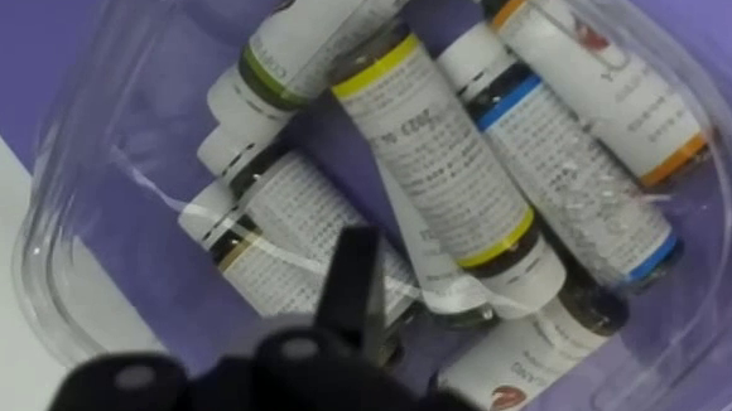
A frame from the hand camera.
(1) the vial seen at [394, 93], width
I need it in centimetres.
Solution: ~2 centimetres
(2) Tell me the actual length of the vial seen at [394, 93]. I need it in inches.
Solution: ~3 inches
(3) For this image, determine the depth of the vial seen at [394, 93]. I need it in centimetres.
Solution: ~22 centimetres
